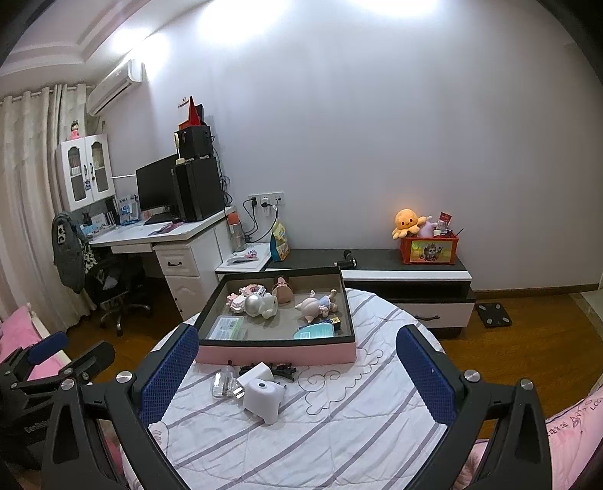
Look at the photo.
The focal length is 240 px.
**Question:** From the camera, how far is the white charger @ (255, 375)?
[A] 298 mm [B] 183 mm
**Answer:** [A] 298 mm

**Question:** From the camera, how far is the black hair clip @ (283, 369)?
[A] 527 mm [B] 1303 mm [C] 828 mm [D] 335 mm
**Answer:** [D] 335 mm

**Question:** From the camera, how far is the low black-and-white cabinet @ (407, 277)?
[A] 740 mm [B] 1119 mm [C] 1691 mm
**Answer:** [B] 1119 mm

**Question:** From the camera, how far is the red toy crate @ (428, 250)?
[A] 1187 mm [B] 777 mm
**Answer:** [A] 1187 mm

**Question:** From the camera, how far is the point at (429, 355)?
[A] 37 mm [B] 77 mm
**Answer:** [B] 77 mm

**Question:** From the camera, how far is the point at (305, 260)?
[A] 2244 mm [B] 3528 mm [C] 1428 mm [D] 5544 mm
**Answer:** [C] 1428 mm

